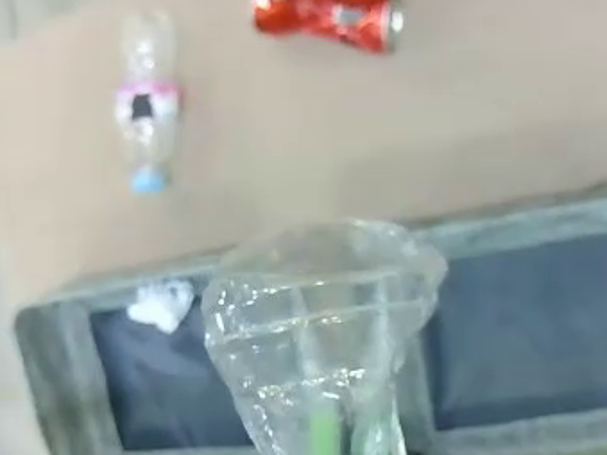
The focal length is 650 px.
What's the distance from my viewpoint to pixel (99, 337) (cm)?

Depth: 67.5 cm.

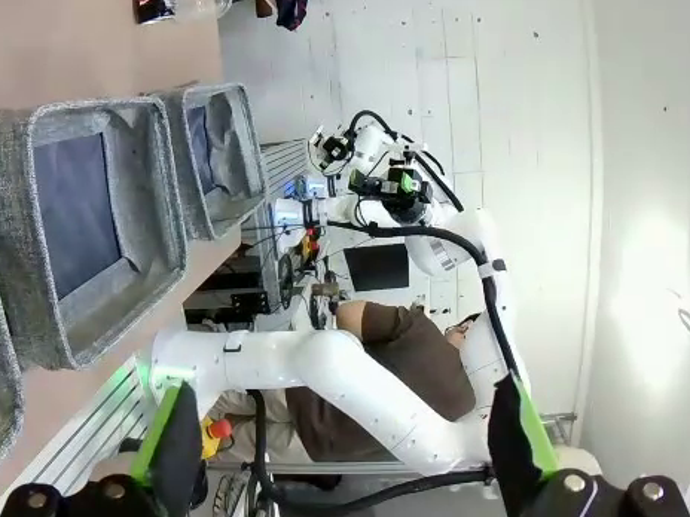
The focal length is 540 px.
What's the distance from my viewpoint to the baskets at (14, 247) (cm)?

Depth: 35.9 cm.

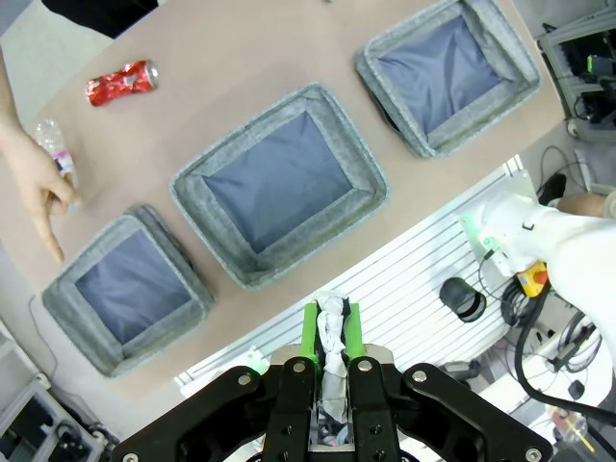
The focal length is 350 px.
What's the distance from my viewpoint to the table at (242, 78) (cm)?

Depth: 53.5 cm.

